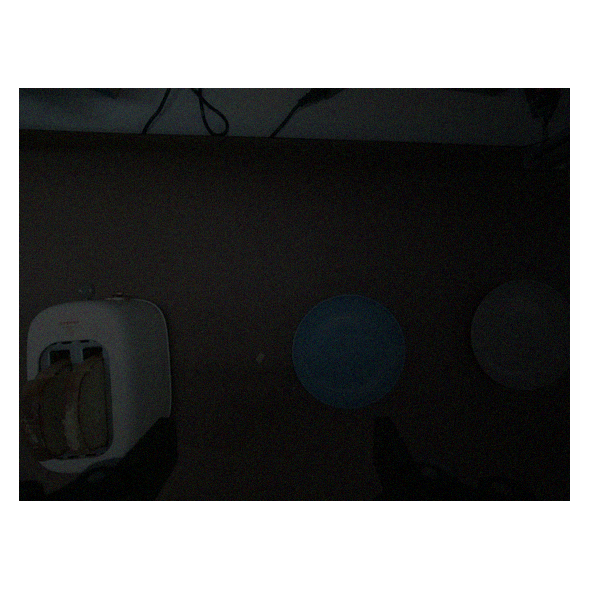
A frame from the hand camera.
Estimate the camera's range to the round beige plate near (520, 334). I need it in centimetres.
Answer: 60.9 centimeters
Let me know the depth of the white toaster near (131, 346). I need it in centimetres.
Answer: 44.6 centimeters
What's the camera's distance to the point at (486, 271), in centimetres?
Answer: 61.5 centimeters
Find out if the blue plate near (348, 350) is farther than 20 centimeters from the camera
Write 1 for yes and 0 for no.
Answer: 1
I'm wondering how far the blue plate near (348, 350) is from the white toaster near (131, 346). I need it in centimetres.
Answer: 34.8 centimeters
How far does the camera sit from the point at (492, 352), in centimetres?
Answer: 60.5 centimeters
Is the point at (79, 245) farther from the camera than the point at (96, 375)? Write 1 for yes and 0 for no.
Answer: 1
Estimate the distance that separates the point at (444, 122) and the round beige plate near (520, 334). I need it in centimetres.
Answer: 42.3 centimeters
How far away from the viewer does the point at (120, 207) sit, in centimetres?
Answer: 59.0 centimeters
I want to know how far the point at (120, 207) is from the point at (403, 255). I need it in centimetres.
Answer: 51.5 centimeters
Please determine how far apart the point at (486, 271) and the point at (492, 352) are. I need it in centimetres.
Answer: 15.1 centimeters
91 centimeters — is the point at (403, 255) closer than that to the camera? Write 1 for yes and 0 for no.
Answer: 1
